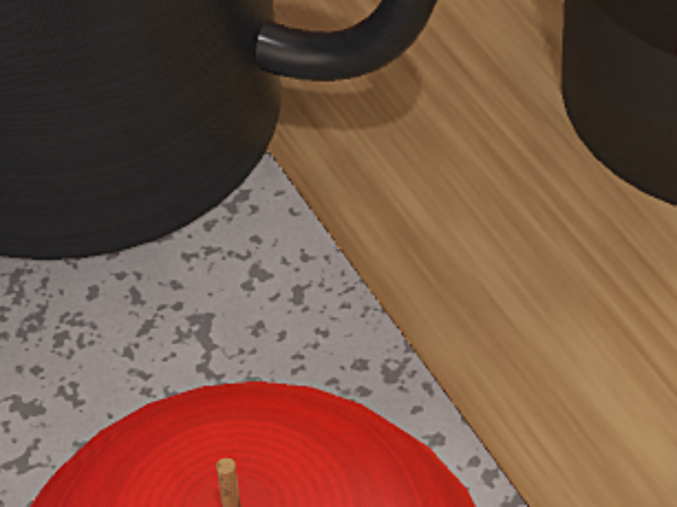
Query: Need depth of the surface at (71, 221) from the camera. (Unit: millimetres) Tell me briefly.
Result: I'd estimate 401 millimeters.
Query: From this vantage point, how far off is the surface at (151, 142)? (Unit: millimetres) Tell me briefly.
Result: That's 392 millimeters.
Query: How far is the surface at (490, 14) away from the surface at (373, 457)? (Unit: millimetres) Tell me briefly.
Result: About 176 millimeters.
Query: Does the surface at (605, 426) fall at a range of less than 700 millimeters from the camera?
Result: yes
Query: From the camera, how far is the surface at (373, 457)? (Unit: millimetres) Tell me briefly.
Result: About 296 millimeters.
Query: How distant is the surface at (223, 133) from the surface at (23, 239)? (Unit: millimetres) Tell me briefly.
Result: Just about 44 millimeters.
